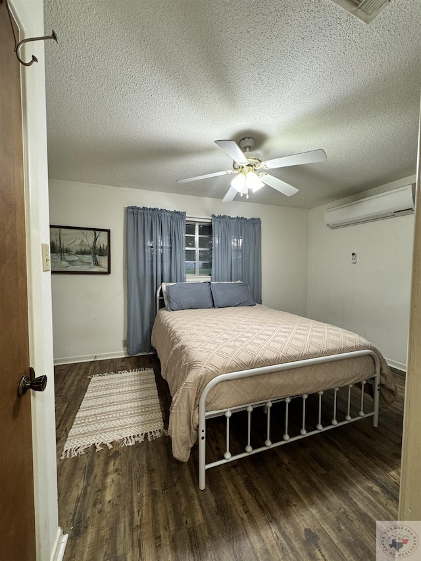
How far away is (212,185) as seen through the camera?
2.95 meters

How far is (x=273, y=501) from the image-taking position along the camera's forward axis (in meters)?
1.19

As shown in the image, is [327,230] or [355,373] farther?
[327,230]

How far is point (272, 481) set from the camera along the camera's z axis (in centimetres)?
131

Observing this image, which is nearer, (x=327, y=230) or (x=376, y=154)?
(x=376, y=154)

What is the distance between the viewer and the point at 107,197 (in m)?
3.04

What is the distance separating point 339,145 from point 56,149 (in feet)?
8.92

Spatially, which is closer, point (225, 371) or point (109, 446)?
point (225, 371)

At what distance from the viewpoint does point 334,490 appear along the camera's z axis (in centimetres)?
125

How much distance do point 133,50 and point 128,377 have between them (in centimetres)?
280

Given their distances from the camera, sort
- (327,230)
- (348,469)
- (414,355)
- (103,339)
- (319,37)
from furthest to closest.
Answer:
(327,230) > (103,339) > (348,469) > (319,37) > (414,355)

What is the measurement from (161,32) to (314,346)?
2020 millimetres

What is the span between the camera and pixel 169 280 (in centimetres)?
330

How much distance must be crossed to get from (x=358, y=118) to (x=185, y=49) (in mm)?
1366

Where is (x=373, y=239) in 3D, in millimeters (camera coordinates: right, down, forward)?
(2311, -588, 3068)

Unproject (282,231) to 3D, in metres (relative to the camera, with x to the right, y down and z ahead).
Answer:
(1.33, -0.90, 3.99)

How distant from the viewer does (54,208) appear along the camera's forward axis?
2.83 m

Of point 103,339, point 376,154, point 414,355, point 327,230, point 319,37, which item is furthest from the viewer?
point 327,230

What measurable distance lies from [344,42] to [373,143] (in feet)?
4.02

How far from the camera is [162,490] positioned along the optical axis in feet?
4.06

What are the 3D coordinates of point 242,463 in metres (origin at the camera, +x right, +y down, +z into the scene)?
(0.21, 1.21, 1.43)

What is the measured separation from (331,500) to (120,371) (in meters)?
2.34

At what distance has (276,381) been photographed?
1.38 meters
